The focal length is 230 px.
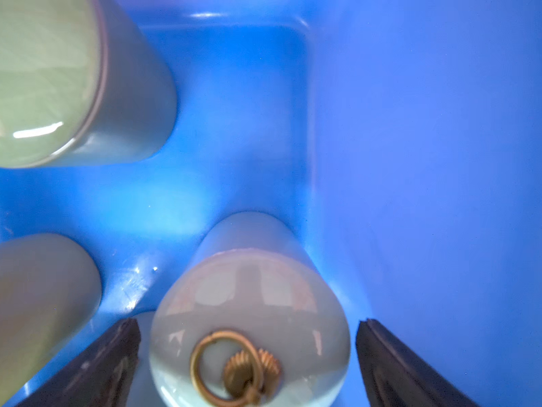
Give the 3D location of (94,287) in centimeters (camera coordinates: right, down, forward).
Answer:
(-13.3, 5.9, 16.0)

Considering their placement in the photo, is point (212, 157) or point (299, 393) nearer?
point (299, 393)

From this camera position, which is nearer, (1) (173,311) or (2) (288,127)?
(1) (173,311)

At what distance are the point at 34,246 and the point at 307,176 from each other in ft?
0.628

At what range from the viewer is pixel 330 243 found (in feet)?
0.584

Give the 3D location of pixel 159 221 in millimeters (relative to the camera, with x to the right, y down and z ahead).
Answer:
(-86, 13, 167)

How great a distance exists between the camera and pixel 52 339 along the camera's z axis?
124 mm

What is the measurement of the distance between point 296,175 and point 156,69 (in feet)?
0.353

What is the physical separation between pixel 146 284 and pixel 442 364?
187 mm

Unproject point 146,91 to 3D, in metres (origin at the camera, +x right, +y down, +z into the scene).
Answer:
(-0.064, -0.053, 0.111)

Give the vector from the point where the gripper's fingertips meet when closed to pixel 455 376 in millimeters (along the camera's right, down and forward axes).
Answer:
(84, 17, 7)

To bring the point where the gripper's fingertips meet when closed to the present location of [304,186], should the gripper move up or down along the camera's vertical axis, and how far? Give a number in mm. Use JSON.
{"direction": "up", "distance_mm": 62}

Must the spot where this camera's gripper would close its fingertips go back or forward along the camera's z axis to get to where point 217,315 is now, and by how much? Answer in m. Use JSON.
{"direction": "back", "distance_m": 0.017}

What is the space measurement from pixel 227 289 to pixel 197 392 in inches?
1.31

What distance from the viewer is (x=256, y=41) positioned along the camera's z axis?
154 millimetres

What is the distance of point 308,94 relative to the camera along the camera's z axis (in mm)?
162

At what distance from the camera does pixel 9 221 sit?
159mm

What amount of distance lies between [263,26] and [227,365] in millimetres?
179

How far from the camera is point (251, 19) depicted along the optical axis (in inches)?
5.98

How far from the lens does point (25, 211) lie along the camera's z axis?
0.520 feet

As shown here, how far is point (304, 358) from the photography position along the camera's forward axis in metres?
0.081

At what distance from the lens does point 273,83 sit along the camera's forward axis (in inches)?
6.25

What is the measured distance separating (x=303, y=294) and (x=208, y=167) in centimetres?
11.4

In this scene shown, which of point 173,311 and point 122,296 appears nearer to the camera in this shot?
point 173,311

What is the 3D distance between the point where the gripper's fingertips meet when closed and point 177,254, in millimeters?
102
